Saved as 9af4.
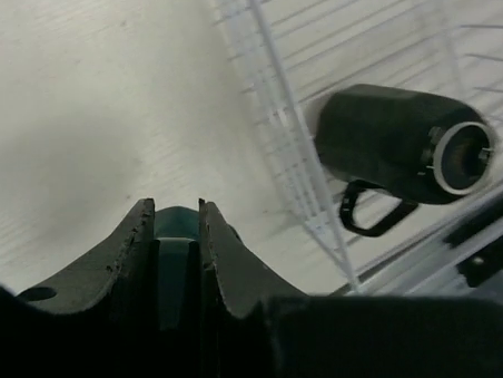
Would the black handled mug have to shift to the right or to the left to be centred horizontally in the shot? Left.
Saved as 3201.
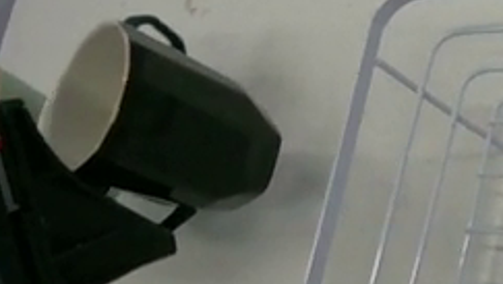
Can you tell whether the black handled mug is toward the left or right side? Left.
